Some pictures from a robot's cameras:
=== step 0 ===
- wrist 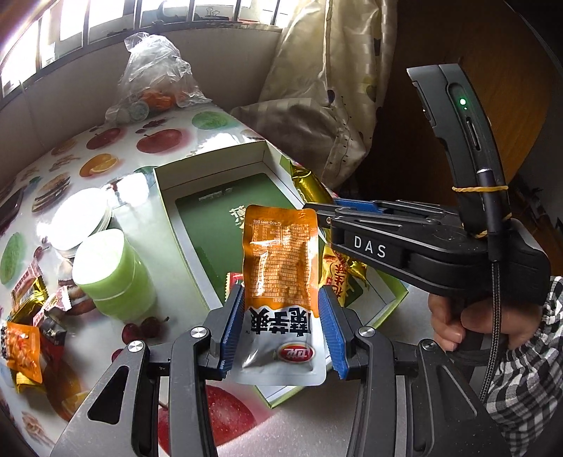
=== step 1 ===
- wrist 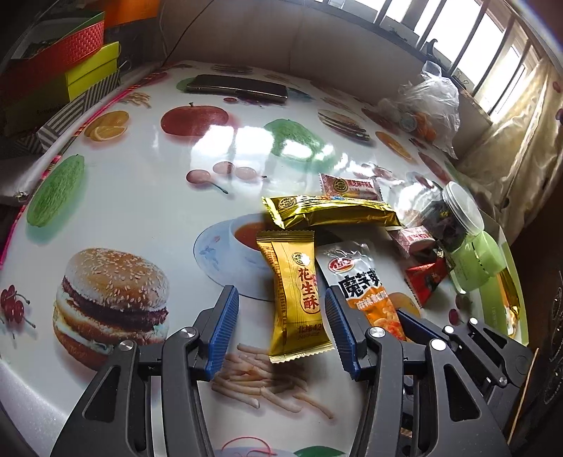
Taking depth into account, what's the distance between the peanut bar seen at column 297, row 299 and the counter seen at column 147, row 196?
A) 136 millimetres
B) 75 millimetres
A
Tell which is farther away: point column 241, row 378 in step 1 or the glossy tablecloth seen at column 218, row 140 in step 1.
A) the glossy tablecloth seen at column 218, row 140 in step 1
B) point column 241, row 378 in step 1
A
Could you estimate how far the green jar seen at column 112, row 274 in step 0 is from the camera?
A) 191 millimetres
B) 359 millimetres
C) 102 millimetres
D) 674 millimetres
C
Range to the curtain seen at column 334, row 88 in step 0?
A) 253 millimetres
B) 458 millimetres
B
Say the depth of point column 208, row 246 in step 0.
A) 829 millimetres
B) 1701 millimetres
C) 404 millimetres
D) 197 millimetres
D
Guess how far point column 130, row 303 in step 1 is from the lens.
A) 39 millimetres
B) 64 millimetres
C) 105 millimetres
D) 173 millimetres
C
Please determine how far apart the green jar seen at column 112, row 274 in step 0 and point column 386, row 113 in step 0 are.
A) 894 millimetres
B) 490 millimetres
A
